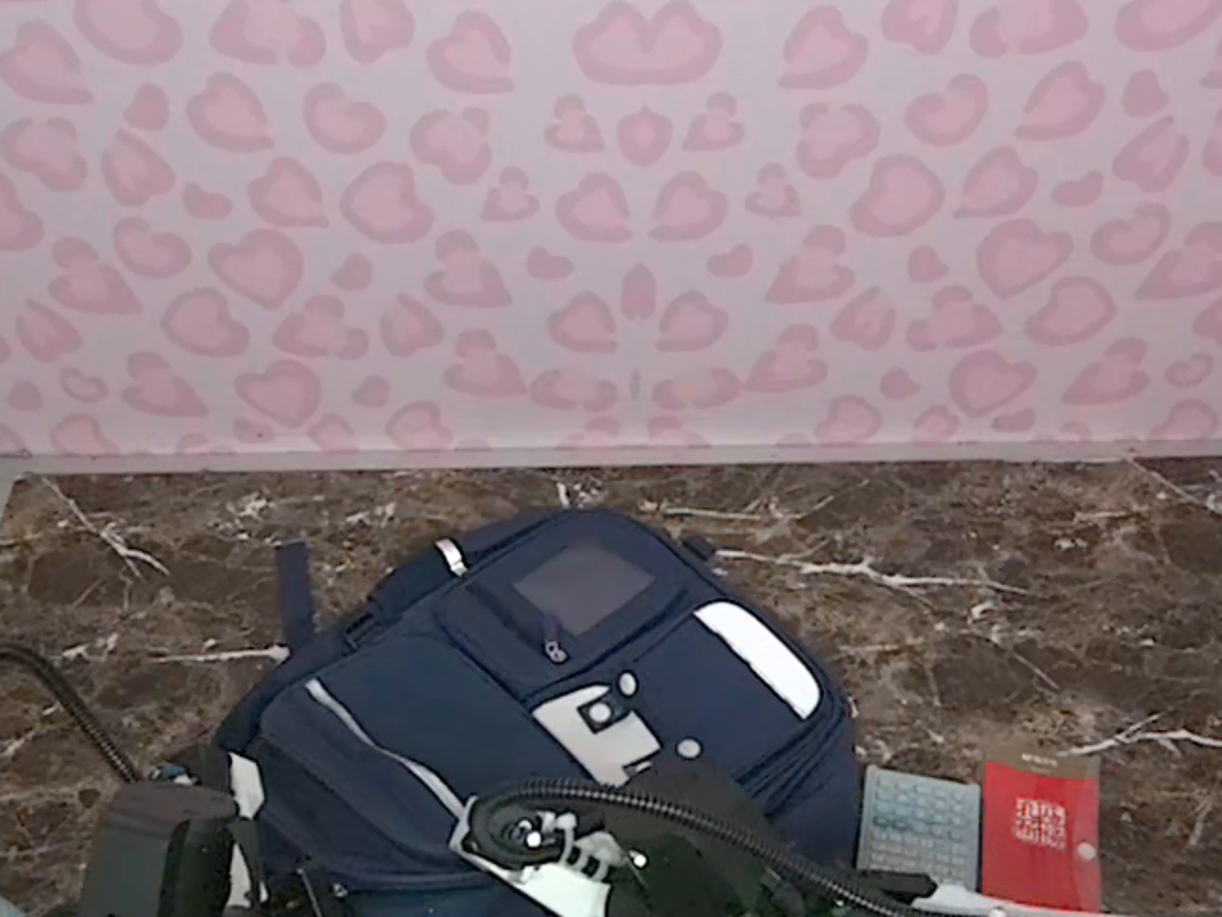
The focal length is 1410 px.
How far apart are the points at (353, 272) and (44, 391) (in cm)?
30.7
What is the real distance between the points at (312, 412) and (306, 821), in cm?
46.8
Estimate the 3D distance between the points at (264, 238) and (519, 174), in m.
0.21
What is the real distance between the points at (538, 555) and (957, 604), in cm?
34.1
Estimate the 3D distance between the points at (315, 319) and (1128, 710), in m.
0.71
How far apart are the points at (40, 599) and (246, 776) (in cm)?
45.1
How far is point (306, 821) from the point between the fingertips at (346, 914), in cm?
8.0
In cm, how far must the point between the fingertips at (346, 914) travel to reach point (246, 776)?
10.8
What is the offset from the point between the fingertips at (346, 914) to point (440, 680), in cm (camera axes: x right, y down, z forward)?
3.8, -12.3, 18.8
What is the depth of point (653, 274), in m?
1.13
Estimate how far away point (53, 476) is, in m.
1.24
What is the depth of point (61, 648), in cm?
111.5
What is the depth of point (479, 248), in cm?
111.4
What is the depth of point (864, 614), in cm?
112.2
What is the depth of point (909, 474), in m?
1.23
